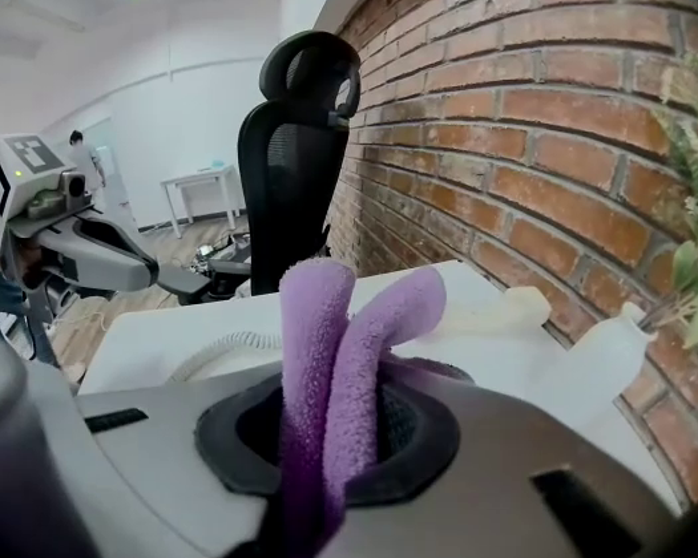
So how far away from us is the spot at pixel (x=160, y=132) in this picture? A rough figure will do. It's about 61in away.
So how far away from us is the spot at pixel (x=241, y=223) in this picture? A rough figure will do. It's about 95in away.
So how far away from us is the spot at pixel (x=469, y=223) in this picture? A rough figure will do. It's about 13in away.
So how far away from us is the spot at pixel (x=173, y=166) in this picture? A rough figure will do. It's about 74in away.
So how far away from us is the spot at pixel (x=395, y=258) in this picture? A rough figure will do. It's about 23in away.
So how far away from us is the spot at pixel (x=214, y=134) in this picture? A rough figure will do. It's about 73in away.
